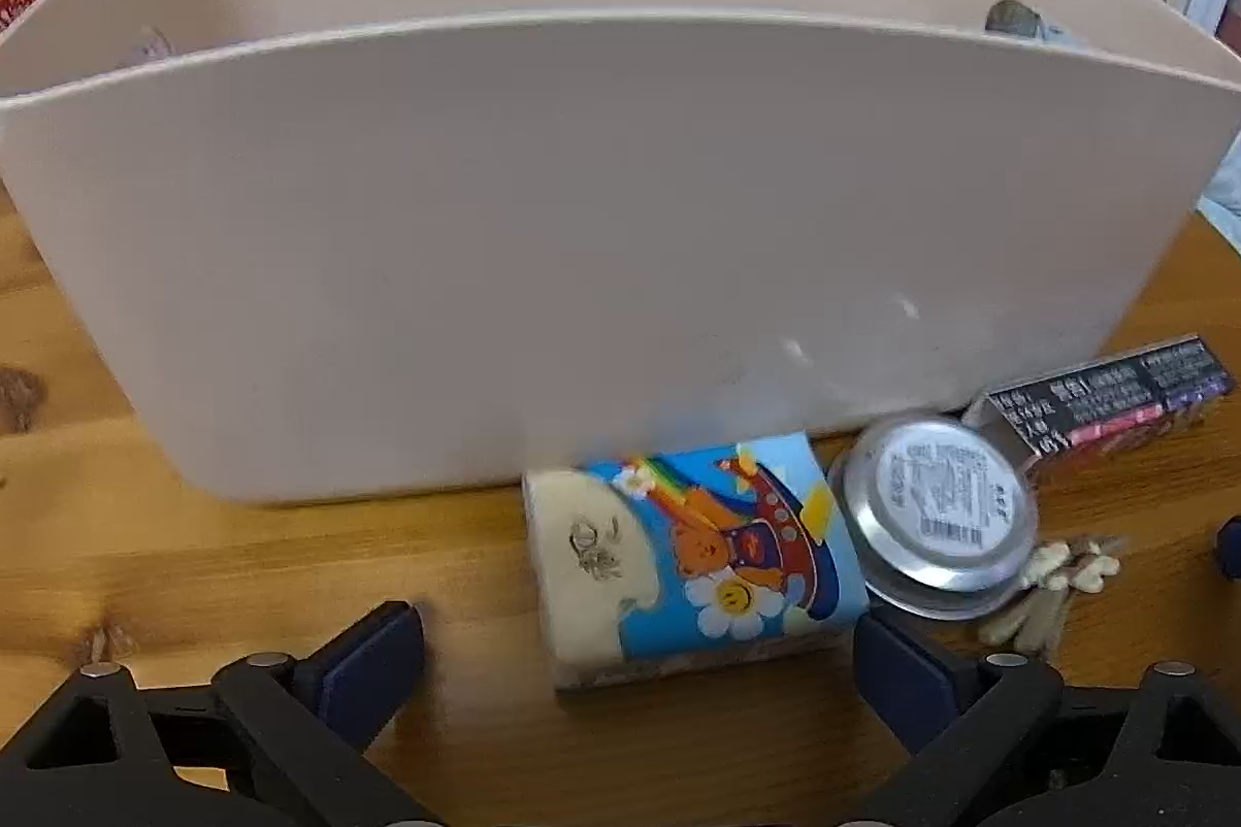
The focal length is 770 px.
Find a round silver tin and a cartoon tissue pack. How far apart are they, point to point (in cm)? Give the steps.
Round silver tin: at (941, 509), depth ≈ 16.5 cm
Cartoon tissue pack: at (695, 557), depth ≈ 15.0 cm
Gap across the image ≈ 5.8 cm
Depth gap = 16.5 - 15.0 = 1.5 cm
Total distance = √(gap across the image² + depth gap²) = √(5.8² + 1.5²) = 6.0 cm
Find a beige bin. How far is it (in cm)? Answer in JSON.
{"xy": [600, 222], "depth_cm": 11.4}
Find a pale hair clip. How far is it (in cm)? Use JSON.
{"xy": [1050, 583], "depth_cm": 16.0}
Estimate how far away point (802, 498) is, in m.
0.161
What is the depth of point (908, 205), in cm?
12.6
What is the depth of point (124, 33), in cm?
15.3
